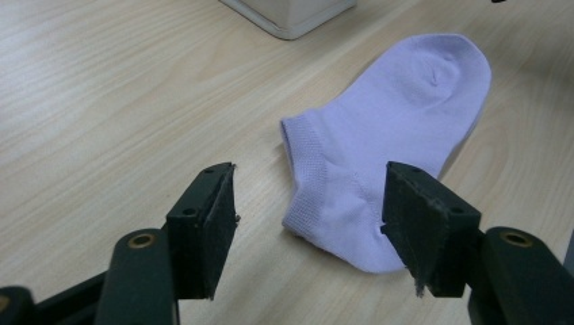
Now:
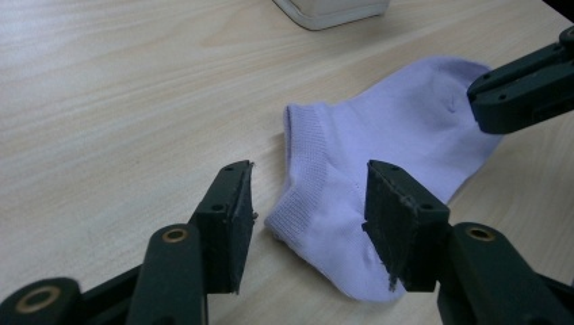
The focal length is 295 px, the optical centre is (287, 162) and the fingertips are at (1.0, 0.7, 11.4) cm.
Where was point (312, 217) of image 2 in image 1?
[320, 211]
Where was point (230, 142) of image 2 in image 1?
[240, 161]
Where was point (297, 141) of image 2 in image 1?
[296, 149]
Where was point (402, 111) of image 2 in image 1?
[387, 97]
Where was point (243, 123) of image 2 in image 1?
[247, 142]
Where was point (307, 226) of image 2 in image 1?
[318, 220]
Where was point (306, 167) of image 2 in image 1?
[308, 169]
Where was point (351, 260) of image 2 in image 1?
[362, 240]
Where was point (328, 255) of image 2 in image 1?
[341, 240]
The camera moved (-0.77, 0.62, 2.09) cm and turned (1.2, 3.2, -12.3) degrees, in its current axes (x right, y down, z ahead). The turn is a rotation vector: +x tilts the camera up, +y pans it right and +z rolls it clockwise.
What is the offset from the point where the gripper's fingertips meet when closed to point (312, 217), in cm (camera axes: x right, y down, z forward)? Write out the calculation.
In image 1: (320, 211)
Lens distortion: small
Corrected for the turn = (320, 211) rotated by (-1.2, -3.2, 12.3) degrees = (292, 221)
Parallax in x = 292 - 312 = -20 px
Pixels from centre = 292 - 287 = 5 px
Depth = (focal length * move right - pixels from centre * move ahead) / parallax = (295 * (-0.77) - 5 * 2.09) / (-20) = (-227.15 - 10.45) / (-20) = -237.6 / (-20) = 11.9 cm
Right of the camera = (x - centre x) * depth / focal length = (312 - 287) * 11.9 / 295 = 1.0 cm
Down from the camera = (y - centre y) * depth / focal length = (217 - 162) * 11.9 / 295 = 2.2 cm
Offset = (right, down, depth) - fingertips = (1.0, 2.2, 11.9) - (1.0, 0.7, 11.4) = (0.0, 1.5, 0.5) cm
Between the fingers? maybe
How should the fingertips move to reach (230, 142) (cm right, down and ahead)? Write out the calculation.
In image 1: (240, 161)
Lens distortion: small
Corrected for the turn = (240, 161) rotated by (-1.2, -3.2, 12.3) degrees = (224, 155)
Parallax in y = 155 - 142 = 13 px
Pixels from centre = 155 - 162 = -7 px
Depth = (focal length * move down - pixels from centre * move ahead) / parallax = (295 * 0.62 - (-7) * 2.09) / 13 = (182.9 - (-14.63)) / 13 = 197.53 / 13 = 15.2 cm
Right of the camera = (x - centre x) * depth / focal length = (230 - 287) * 15.2 / 295 = -2.9 cm
Down from the camera = (y - centre y) * depth / focal length = (142 - 162) * 15.2 / 295 = -1.0 cm
Offset = (right, down, depth) - fingertips = (-2.9, -1.0, 15.2) - (1.0, 0.7, 11.4) = (-3.9, -1.7, 3.8) cm
Between the fingers? no
